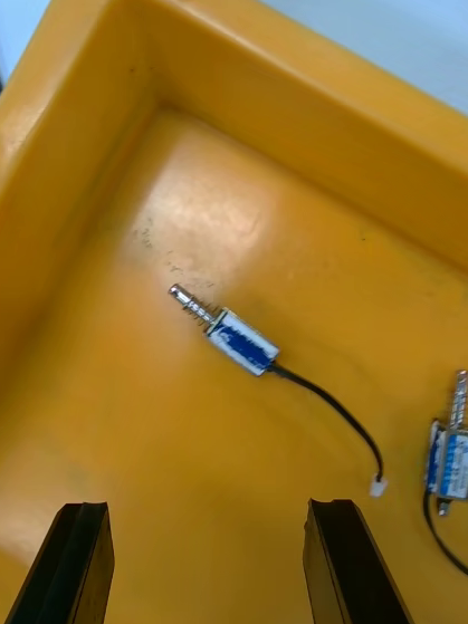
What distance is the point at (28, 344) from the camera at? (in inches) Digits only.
7.8
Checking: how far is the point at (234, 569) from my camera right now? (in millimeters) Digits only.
199
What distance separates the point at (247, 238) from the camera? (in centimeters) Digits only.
19.8
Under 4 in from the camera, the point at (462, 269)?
no
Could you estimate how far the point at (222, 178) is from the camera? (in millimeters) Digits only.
197
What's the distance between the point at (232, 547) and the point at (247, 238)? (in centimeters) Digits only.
14.0
